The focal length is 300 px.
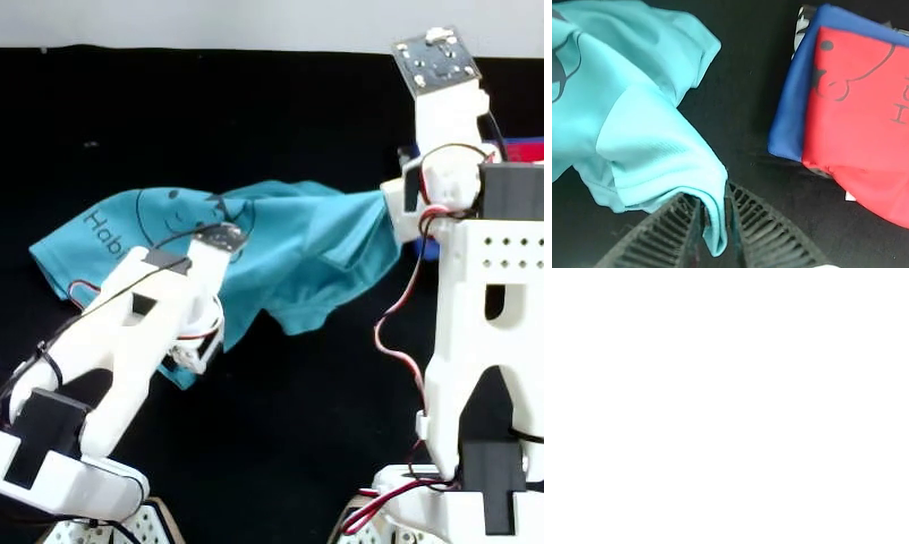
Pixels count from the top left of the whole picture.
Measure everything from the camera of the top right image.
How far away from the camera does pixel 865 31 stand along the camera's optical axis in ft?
0.848

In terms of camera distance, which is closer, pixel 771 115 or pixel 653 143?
pixel 653 143

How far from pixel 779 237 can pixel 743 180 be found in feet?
0.655

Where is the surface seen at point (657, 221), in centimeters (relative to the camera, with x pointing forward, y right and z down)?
(10.1, -2.4, 2.9)

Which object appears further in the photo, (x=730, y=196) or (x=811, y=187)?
(x=811, y=187)

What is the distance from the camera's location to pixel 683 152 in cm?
13.0

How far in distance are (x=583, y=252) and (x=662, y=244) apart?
0.225 metres

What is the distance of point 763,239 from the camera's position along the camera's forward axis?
0.094 m

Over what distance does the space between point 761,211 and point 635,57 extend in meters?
0.192

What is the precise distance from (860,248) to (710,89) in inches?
8.62

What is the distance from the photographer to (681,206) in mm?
113

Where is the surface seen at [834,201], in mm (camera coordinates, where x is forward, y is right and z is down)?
(300, 105, 67)

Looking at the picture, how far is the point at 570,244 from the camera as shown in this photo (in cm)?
27.5

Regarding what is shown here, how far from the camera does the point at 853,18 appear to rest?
262 millimetres

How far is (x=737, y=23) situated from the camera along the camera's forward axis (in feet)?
1.004

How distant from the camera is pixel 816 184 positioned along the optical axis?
0.300 metres

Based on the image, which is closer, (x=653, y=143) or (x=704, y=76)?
(x=653, y=143)

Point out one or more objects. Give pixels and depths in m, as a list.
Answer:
- folded red shirt (881, 115): 0.242 m
